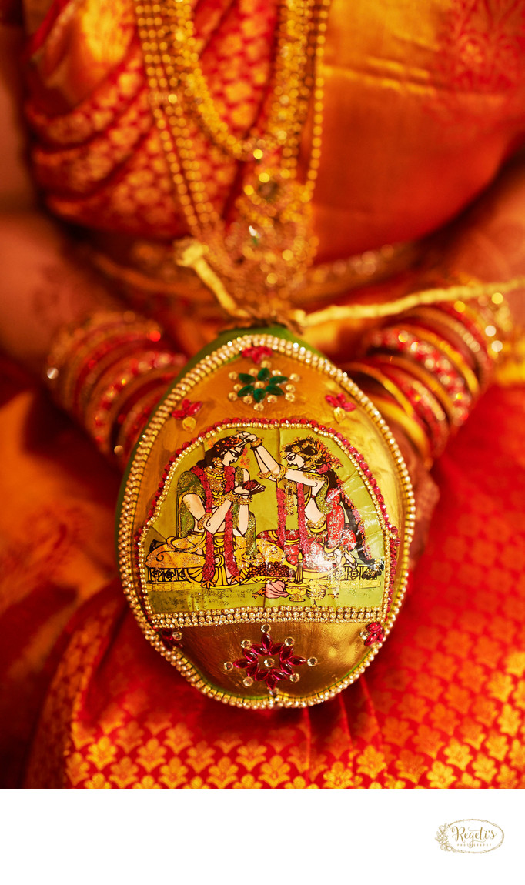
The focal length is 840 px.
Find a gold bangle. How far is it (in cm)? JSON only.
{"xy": [424, 381], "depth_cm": 52.8}
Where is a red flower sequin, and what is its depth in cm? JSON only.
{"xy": [269, 661], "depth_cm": 41.1}
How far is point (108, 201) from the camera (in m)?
0.580
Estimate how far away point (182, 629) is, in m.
0.413
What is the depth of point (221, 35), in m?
0.531
